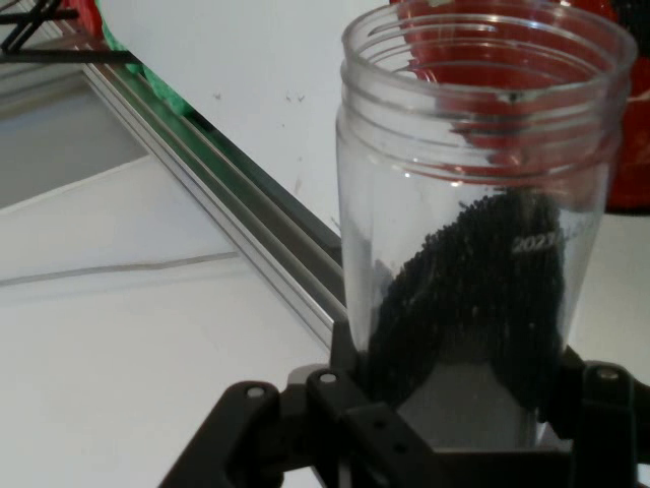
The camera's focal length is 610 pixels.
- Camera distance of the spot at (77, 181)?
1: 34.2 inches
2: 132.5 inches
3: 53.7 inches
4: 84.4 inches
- 1
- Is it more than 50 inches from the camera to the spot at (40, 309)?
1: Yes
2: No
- 2
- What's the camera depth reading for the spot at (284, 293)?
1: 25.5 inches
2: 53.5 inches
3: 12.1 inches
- 1
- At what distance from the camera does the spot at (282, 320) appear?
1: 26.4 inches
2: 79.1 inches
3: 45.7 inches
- 1
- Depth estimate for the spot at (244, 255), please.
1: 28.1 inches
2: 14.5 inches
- 1
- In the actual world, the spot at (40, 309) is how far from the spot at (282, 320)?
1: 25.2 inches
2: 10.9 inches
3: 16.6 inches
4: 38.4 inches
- 2
